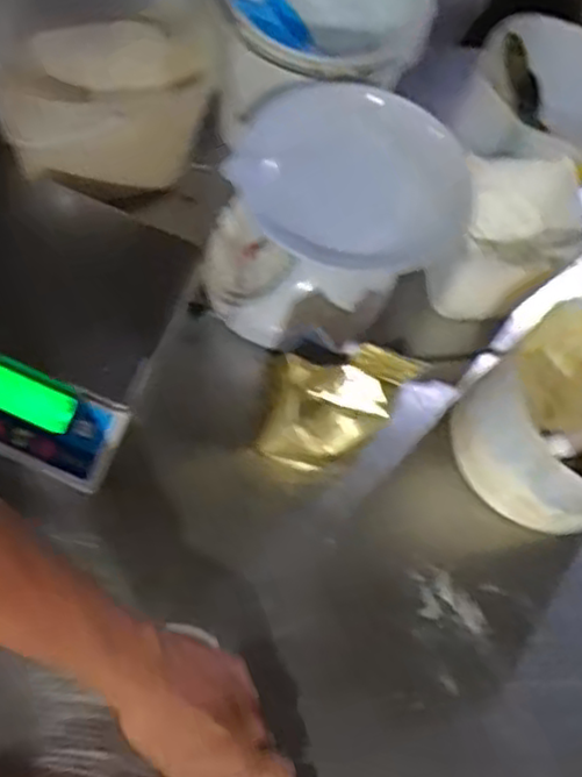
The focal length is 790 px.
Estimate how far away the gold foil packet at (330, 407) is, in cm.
68.9
